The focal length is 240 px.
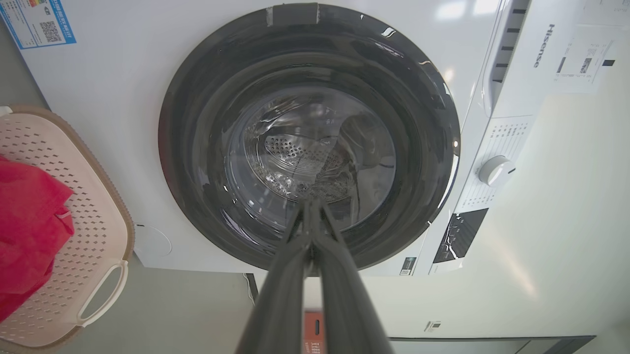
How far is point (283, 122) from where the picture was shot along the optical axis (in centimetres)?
40.8

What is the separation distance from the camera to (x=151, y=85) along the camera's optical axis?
1.171 feet

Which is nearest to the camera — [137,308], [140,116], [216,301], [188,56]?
[188,56]

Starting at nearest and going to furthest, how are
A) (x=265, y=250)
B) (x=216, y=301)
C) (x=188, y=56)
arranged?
(x=188, y=56)
(x=265, y=250)
(x=216, y=301)

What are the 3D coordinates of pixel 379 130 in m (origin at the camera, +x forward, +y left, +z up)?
(0.381, -0.104, 0.064)

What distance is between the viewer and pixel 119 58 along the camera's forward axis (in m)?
0.340

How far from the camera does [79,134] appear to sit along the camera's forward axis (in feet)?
1.375

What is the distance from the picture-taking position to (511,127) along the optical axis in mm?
357

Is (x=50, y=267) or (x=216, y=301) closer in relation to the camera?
(x=50, y=267)

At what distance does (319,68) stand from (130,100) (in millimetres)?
304

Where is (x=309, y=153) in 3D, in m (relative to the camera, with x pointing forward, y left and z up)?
(0.442, 0.008, 0.032)

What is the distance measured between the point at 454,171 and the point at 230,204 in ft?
1.272

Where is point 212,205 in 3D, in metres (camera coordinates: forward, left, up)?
(0.441, 0.186, -0.065)

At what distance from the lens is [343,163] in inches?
17.51

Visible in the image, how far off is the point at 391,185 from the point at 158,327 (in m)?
0.827

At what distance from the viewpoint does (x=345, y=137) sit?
417mm

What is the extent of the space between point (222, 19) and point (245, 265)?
0.509m

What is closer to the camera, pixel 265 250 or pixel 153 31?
pixel 153 31

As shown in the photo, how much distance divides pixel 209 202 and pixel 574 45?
59.6 centimetres

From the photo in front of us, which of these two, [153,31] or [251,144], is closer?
[153,31]

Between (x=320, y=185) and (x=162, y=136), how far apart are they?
0.921ft

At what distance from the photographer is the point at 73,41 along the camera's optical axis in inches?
13.03

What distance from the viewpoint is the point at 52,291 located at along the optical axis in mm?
360
